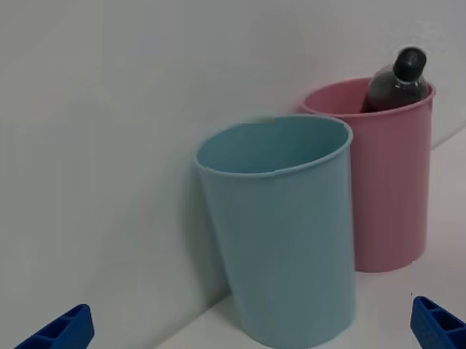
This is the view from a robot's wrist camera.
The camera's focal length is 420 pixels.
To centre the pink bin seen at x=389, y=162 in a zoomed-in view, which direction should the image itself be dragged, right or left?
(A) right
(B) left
B
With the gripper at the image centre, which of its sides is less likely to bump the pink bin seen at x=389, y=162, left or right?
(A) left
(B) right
A
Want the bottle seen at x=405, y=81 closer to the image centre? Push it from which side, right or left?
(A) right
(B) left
A
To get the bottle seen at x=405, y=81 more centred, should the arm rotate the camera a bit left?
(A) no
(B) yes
A
